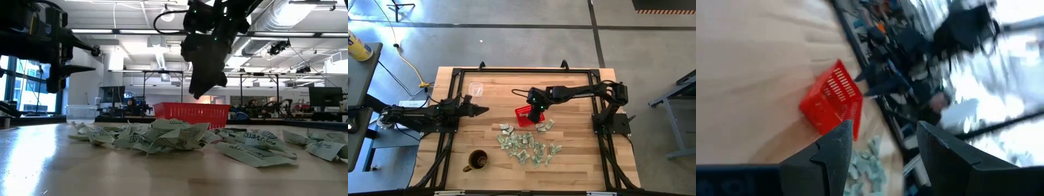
| farther from lens, the surface at (834, 66) or the surface at (789, 76) | the surface at (834, 66) |
| range the surface at (834, 66) to the surface at (1032, 39) | 132.6 in |
| the surface at (757, 139) z distance from camera | 7.9 in |
| the surface at (733, 174) z-depth | 1.4 in |
